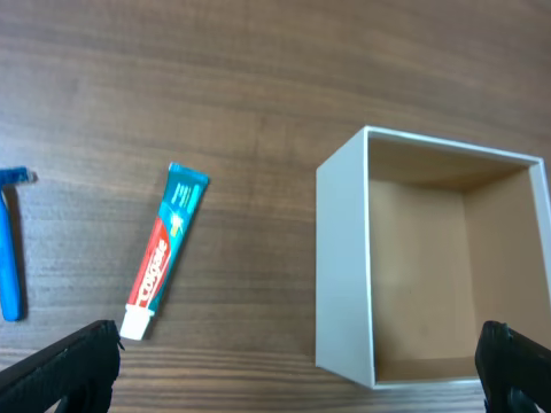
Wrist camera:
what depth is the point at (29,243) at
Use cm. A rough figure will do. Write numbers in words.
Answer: thirty centimetres
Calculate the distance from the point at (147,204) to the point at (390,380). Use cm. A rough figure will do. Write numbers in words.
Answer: twenty-three centimetres
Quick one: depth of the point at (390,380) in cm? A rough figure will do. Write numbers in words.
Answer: twenty-four centimetres
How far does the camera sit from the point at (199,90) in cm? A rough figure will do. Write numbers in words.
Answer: thirty-six centimetres
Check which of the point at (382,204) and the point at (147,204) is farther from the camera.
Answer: the point at (382,204)
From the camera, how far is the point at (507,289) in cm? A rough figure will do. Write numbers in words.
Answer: thirty-four centimetres
